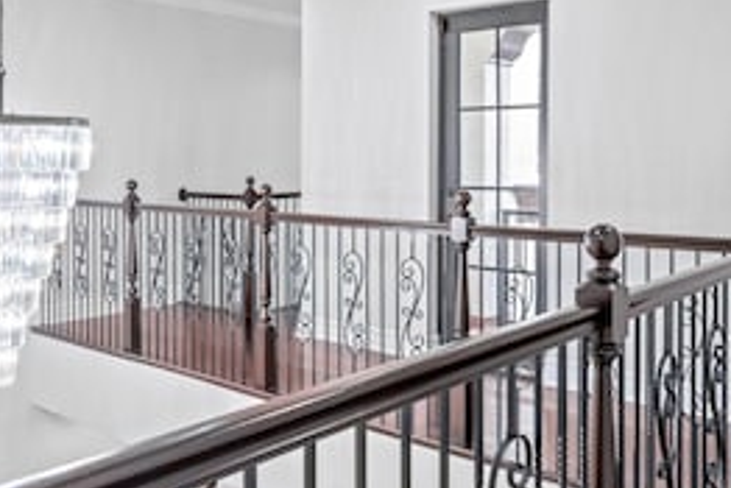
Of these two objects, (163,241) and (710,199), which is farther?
(163,241)

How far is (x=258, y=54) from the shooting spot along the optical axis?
8393 mm

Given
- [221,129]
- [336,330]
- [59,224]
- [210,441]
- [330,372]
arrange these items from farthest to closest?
[221,129], [336,330], [330,372], [59,224], [210,441]

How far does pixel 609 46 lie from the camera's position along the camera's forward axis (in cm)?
448

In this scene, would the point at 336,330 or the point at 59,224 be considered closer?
the point at 59,224

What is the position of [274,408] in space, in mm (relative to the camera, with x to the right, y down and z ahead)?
(-106, 193, 1071)

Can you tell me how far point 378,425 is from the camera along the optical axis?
427cm

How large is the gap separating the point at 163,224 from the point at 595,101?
3.22 metres

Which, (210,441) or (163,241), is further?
(163,241)

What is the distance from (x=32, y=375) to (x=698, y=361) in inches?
213

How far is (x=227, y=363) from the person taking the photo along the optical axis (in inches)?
203

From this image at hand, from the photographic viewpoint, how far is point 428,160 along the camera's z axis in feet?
17.7

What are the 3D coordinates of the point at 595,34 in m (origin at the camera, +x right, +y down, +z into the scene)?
(1.26, -1.14, 4.53)

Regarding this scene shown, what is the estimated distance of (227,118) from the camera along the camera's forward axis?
321 inches

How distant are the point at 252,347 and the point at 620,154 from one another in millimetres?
2458

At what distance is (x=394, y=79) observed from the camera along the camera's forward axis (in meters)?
5.57

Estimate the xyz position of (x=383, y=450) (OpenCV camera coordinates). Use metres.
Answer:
(0.10, 0.96, 4.22)

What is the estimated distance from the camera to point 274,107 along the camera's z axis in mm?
8636

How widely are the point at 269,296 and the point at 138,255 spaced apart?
1.67 m

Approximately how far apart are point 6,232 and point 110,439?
2607mm

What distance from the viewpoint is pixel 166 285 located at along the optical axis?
6.48 m

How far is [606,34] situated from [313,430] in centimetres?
389

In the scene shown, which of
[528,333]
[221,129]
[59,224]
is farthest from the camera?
[221,129]
